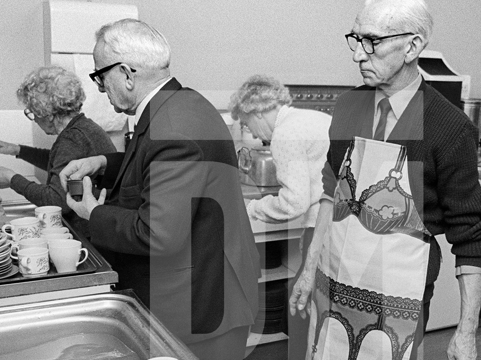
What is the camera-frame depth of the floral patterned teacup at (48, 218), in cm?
198.6
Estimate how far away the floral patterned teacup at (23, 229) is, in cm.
185.2
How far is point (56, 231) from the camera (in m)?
1.920
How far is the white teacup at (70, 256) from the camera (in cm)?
170.4
